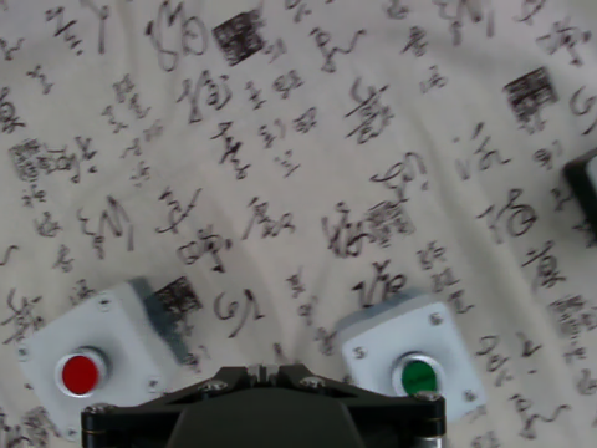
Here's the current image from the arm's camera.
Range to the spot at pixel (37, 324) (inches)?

Approximately 16.7 inches

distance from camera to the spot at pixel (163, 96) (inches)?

Approximately 16.5 inches

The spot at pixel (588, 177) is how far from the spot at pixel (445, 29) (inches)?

Approximately 5.7 inches

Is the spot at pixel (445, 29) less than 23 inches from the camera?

Yes

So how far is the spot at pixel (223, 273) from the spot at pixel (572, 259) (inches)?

Approximately 10.3 inches

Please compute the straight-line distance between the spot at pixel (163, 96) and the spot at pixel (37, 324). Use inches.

Approximately 7.9 inches

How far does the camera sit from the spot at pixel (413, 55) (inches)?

Approximately 16.7 inches

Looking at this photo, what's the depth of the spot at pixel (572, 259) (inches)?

Approximately 16.9 inches

